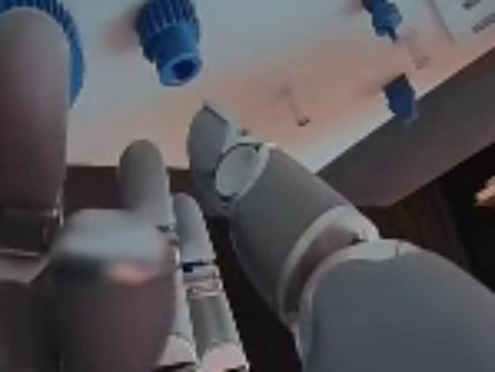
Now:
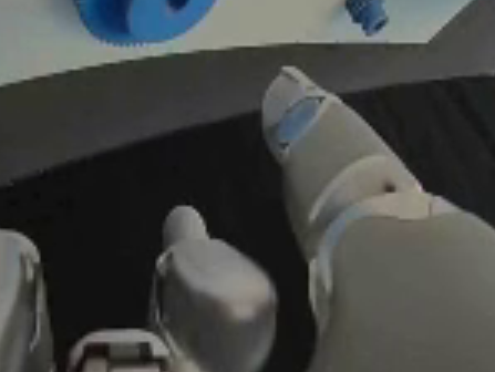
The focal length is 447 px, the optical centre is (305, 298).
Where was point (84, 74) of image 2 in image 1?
out of view
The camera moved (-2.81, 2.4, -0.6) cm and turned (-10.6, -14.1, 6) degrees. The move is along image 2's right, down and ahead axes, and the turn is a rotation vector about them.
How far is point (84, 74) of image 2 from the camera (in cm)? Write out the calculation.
Same point in image 1: out of view, so can't triangulate
Estimated depth ≈ 17.9 cm
